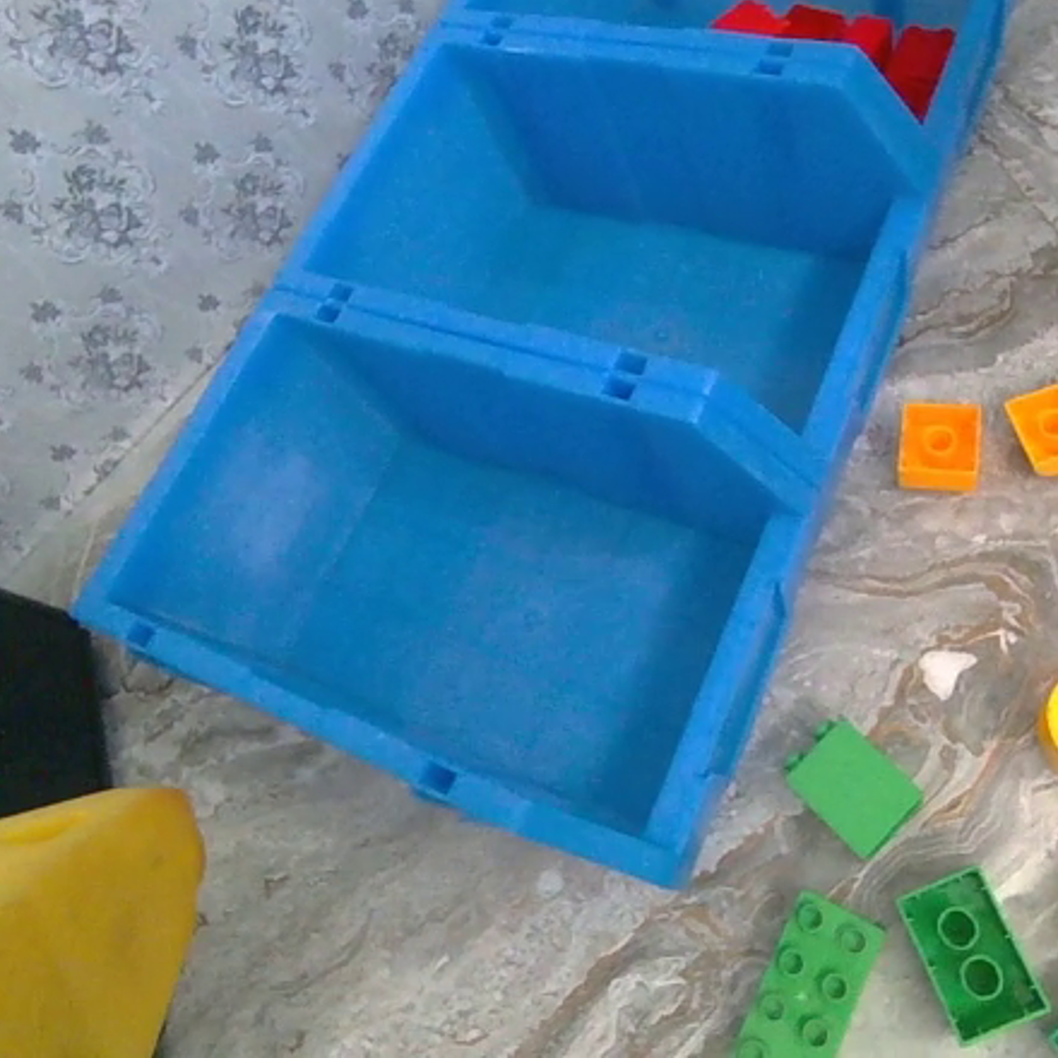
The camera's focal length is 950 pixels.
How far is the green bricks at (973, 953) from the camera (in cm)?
32.0
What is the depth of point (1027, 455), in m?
0.401
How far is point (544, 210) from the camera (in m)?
0.521
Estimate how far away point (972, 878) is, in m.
0.326
